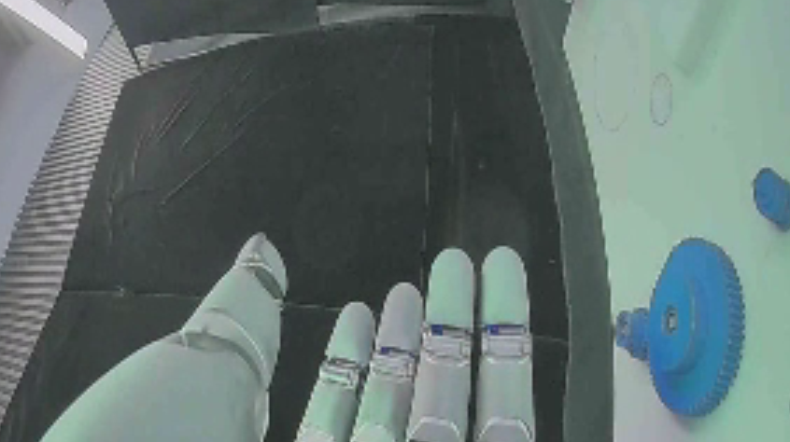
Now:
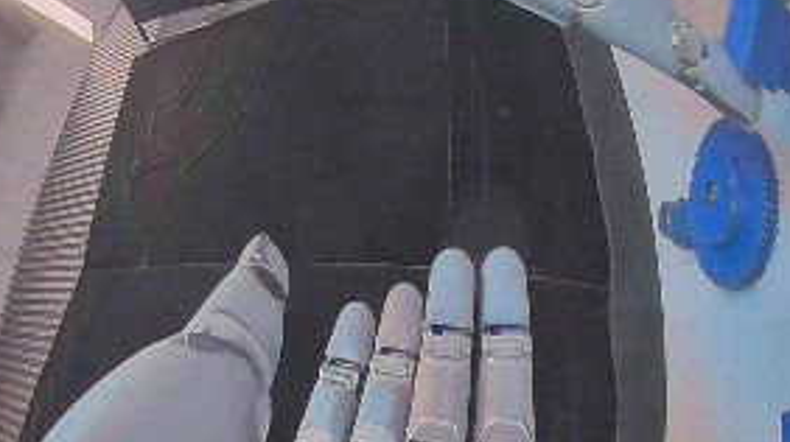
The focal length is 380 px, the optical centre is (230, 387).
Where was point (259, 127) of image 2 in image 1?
[242, 163]
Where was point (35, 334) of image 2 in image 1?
[11, 350]
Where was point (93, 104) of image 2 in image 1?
[81, 123]
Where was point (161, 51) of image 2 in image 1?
[151, 77]
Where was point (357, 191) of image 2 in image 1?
[334, 235]
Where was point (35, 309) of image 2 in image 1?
[12, 324]
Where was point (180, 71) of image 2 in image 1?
[169, 99]
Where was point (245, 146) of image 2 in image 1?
[227, 181]
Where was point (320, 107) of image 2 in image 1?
[303, 148]
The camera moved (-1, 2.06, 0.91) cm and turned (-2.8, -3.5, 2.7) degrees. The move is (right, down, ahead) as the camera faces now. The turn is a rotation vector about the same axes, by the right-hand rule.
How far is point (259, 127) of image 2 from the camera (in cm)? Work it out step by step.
Match in image 1: (242, 163)
Lens distortion: too large to triangulate
Estimated depth ≈ 88.1 cm
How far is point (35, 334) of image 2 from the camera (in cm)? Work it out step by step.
Match in image 1: (11, 350)
Lens distortion: too large to triangulate
Estimated depth ≈ 123.6 cm
